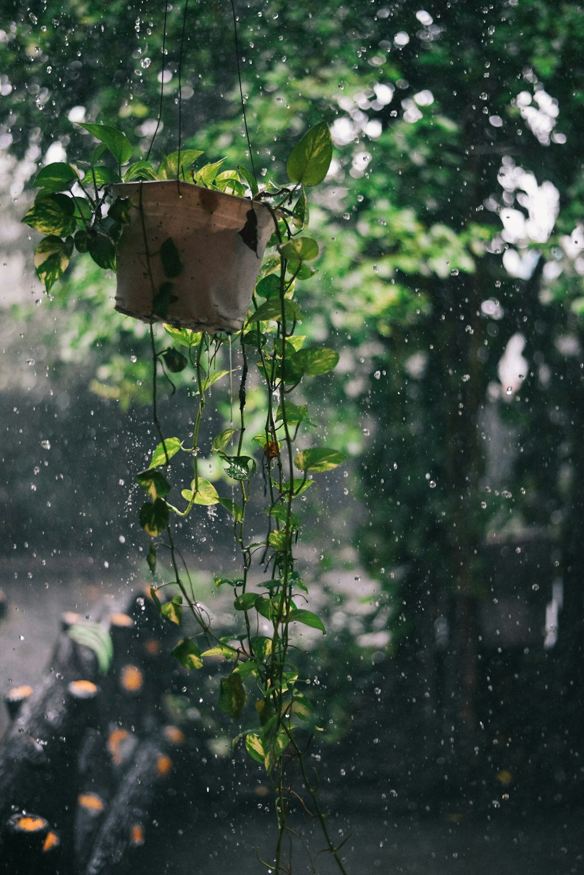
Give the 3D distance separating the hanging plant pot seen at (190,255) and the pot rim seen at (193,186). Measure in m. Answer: 0.08 m
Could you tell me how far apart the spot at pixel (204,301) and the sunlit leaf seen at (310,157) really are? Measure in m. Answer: 0.22 m
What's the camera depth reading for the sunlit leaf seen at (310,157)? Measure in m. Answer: 1.29 m
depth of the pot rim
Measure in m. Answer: 1.30 m
